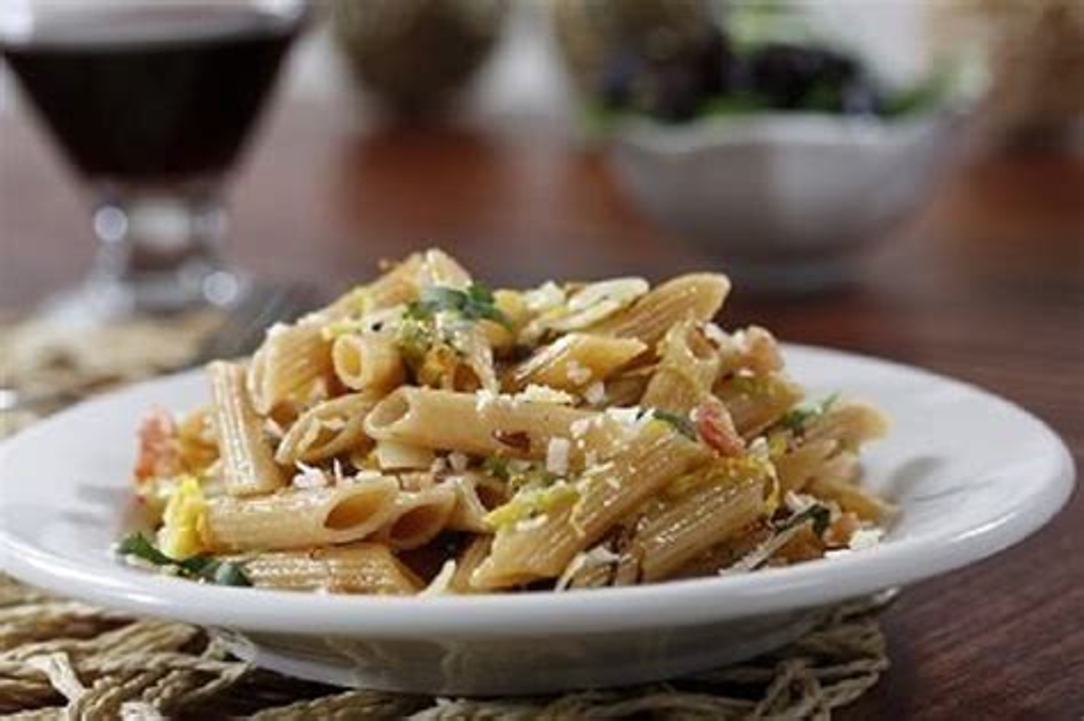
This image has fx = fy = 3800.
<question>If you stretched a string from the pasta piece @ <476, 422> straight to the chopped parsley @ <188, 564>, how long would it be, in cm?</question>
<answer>Roughly 6.6 cm</answer>
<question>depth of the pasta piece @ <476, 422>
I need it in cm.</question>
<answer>Roughly 78.6 cm</answer>
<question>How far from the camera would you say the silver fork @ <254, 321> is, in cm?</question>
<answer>Roughly 102.2 cm</answer>
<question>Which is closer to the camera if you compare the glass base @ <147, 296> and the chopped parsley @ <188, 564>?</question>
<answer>The chopped parsley</answer>
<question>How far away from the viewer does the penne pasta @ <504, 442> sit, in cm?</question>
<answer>Roughly 78.4 cm</answer>
